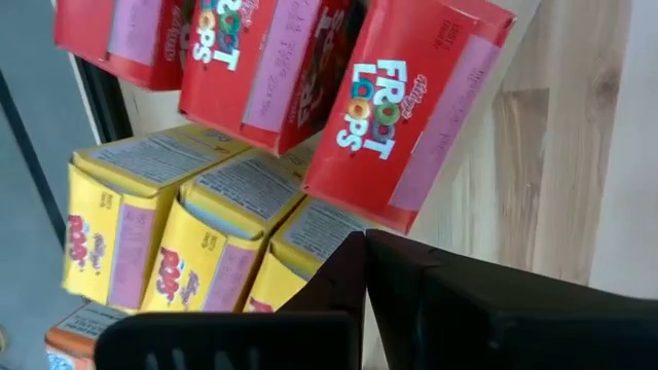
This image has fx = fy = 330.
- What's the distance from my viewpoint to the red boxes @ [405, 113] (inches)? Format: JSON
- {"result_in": 4.0}
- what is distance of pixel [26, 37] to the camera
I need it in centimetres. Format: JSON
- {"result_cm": 116.8}
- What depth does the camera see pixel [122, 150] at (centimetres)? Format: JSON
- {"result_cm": 14.9}
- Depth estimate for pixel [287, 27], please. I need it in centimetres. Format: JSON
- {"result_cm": 9.8}
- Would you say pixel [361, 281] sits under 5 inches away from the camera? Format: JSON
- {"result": true}
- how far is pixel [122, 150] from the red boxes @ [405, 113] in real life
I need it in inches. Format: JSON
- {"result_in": 5.0}
